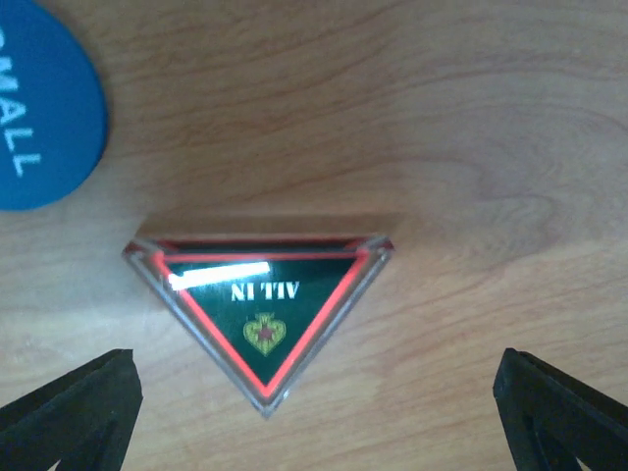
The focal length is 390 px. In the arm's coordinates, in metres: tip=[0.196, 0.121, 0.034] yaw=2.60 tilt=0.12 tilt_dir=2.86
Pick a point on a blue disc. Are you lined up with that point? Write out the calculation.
Blue disc: at (53, 108)
Where the gripper would land: (311, 324)
Offset right in the picture: about -0.058 m
Offset up in the picture: about 0.061 m
Picture right, in the arm's axes = (cos(yaw), sin(yaw)) = (cos(2.60), sin(2.60)) = (-0.857, 0.516)
Picture up, in the arm's axes = (-sin(yaw), cos(yaw)) = (-0.516, -0.857)
Move = offset right * picture right + offset up * picture up = -0.058 * (-0.857, 0.516) + 0.061 * (-0.516, -0.857) = (0.018, -0.082) m
Goal = tip + move = (0.196, 0.121) + (0.018, -0.082) = (0.214, 0.039) m
Distance to move = sqrt(0.018^2 + (-0.082)^2) = 0.084 m
Lined up (within 0.02 m)? 0.084 >= 0.02, so no
